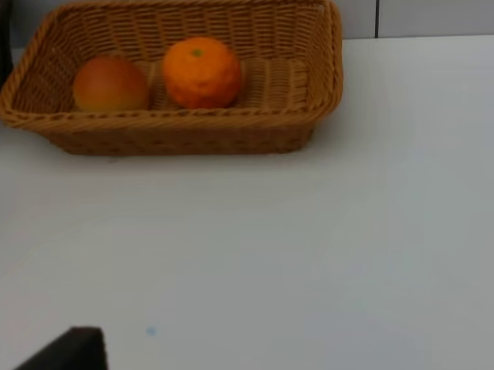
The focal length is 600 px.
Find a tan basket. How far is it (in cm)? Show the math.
Pixel: (175, 138)
Opposite edges: (5, 82), (342, 72)
Span in pixels = √((342 − 5)² + (82 − 72)²) = 337 px
True span ≈ 30.6 cm
Distance from the camera = focal length × true span ÷ span in pixels = 600 × 30.6 ÷ 337 = 54.5 cm
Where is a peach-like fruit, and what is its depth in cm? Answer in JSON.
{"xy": [110, 83], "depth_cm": 55.1}
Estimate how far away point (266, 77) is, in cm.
63.8
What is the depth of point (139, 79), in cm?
57.8
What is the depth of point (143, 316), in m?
0.444
